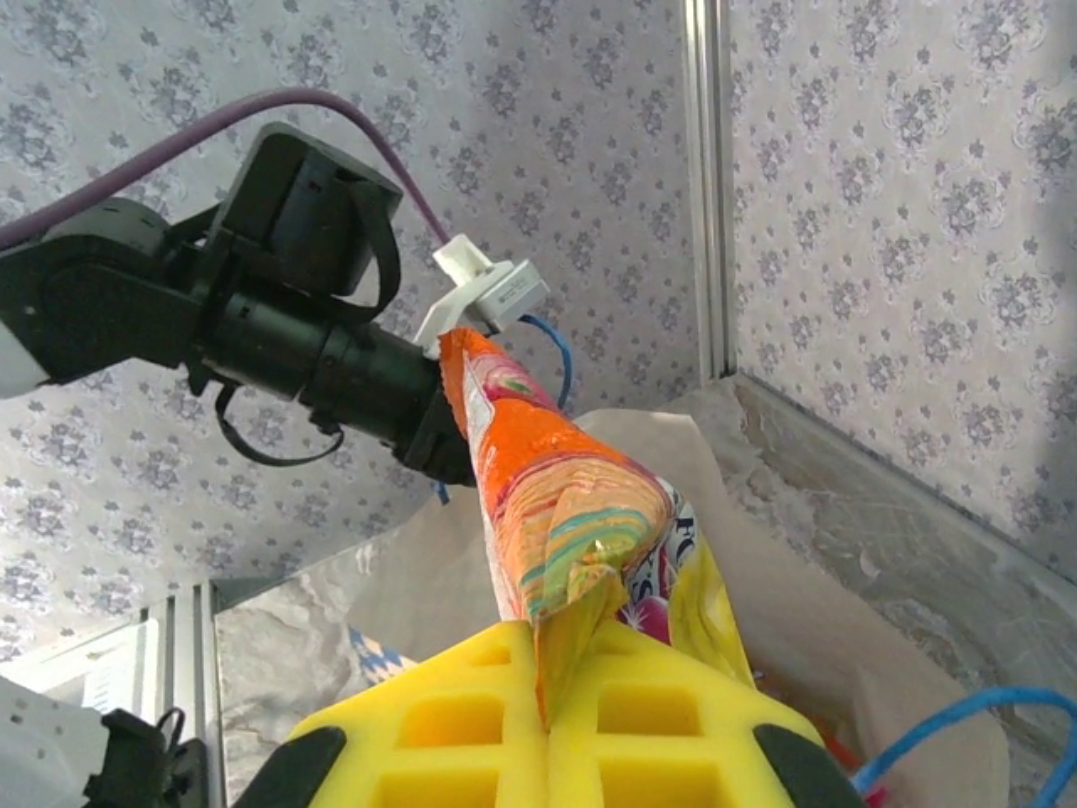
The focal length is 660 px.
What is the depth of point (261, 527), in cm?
77.4
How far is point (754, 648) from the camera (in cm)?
44.0
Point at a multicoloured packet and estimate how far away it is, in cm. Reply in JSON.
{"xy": [593, 539], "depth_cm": 8.3}
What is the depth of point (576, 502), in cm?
9.1
